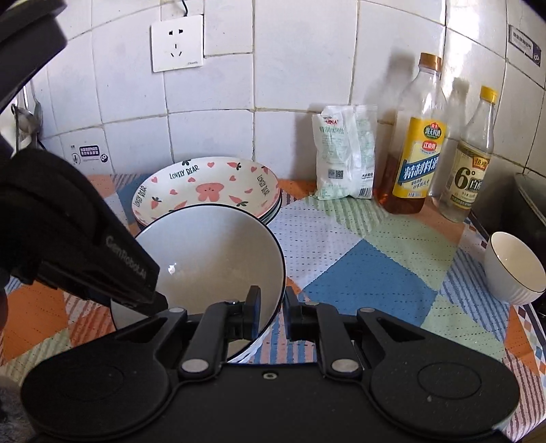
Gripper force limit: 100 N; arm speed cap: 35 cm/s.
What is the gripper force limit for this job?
100 N
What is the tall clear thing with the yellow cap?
A bottle
Which is nearer to the camera, would you say: point x=235, y=389 or the oil bottle near x=418, y=150?
Point x=235, y=389, by the look of it.
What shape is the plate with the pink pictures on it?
The plate is oval.
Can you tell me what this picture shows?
A black gripper is holding a white bowl-like dish over a colourful patchwork-patterned counter, with a decorated plate, a packet and two bottles by a white tiled wall.
